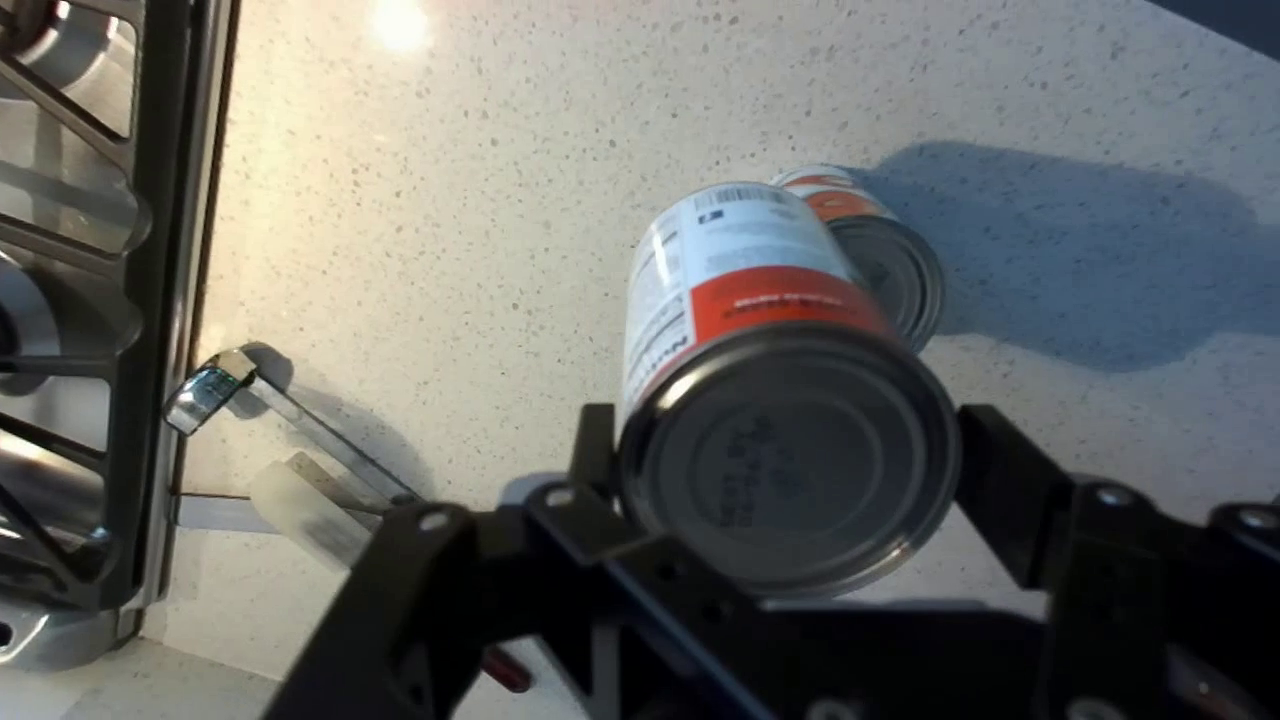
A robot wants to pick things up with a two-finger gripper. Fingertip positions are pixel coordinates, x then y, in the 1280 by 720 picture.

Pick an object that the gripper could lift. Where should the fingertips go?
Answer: [[250, 467], [357, 552]]

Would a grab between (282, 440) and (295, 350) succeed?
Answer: No

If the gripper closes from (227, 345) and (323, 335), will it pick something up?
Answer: No

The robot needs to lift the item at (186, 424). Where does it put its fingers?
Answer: [[189, 355], [253, 404]]

